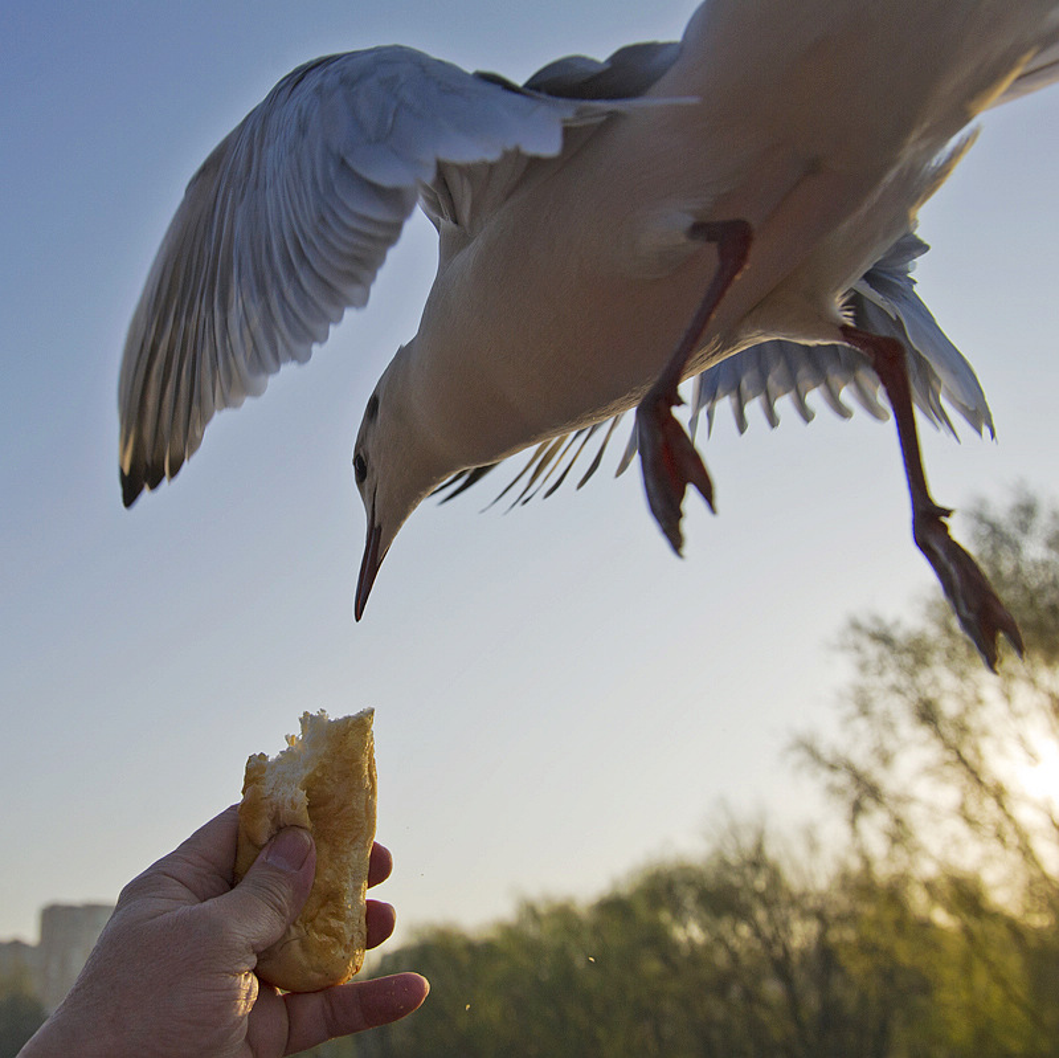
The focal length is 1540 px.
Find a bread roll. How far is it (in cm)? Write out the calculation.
Position in the image: (336, 830)
Opposite edges: (315, 989), (321, 711)
Apparent size = √((321 − 315)² + (989 − 711)²) = 278 px
Physical size ≈ 12.0 cm
Depth = focal length × physical size ÷ apparent size = 1540 × 12.0 ÷ 278 = 66.5 cm
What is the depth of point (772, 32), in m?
0.60
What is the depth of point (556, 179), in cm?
65.4
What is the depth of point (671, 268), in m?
0.62
